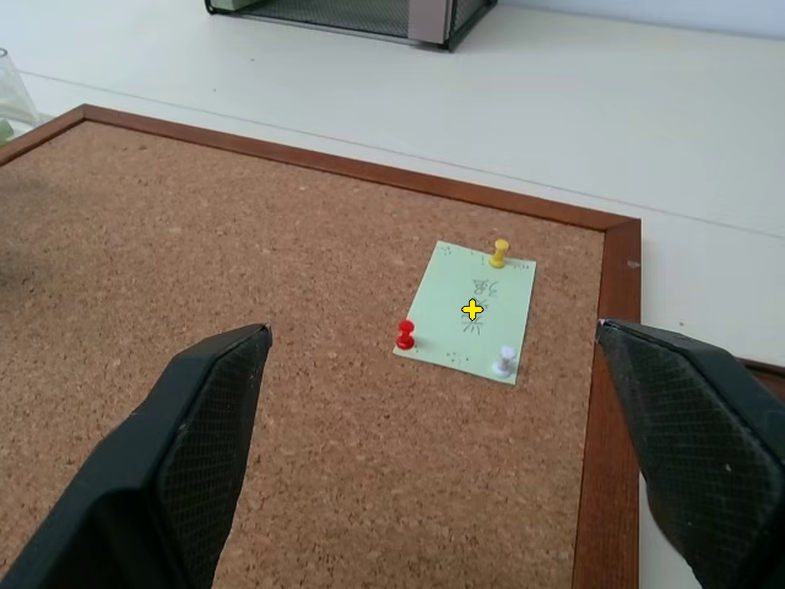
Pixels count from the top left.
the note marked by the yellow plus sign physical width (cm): 5.1
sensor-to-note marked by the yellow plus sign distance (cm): 21.6
